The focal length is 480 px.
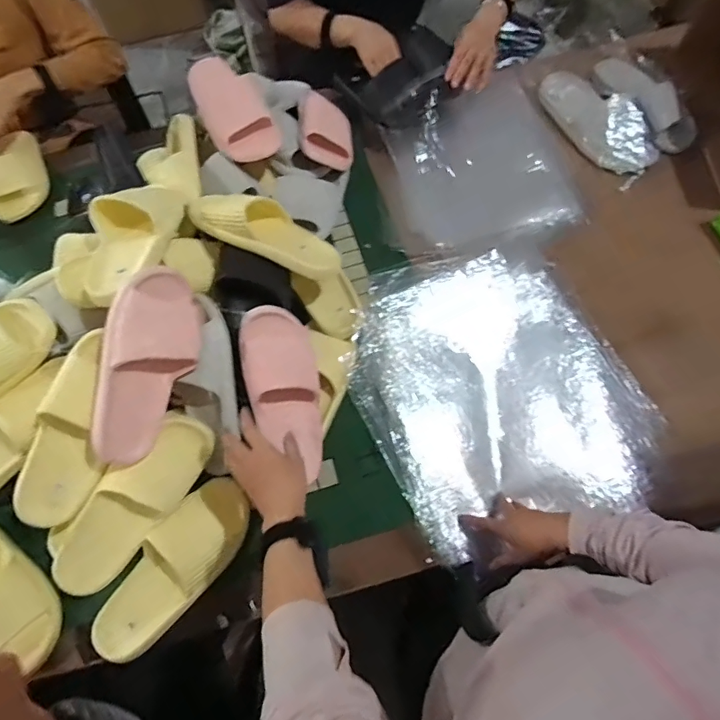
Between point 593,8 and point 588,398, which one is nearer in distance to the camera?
point 588,398

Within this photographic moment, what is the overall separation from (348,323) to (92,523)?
17.80 inches

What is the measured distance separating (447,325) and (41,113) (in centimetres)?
94.9

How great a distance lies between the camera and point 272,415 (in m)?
0.681

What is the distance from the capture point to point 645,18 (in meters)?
1.020

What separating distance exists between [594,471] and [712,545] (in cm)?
27.1

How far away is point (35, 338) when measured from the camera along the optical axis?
66.8cm

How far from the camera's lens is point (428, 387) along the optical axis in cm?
73.6

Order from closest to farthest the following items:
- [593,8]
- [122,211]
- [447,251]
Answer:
[122,211], [447,251], [593,8]

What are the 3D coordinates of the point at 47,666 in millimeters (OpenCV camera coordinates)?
(-409, 400, 634)

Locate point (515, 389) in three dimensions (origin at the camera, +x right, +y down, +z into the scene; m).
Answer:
(0.241, 0.045, 0.751)

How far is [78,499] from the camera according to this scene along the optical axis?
640mm

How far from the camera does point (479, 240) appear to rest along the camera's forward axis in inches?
36.08

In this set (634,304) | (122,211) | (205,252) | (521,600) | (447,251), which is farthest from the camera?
(634,304)

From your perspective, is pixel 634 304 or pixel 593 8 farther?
pixel 593 8

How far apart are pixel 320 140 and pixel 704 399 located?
987mm

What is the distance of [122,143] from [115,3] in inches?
53.51

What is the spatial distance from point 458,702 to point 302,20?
3.601ft

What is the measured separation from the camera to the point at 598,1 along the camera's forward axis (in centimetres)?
108.4

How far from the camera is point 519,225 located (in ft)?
2.910

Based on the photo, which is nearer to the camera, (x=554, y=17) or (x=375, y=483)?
(x=375, y=483)

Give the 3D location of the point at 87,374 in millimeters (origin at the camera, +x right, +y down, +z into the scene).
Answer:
(-360, 19, 641)

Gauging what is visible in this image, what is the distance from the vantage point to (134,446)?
63.6 cm
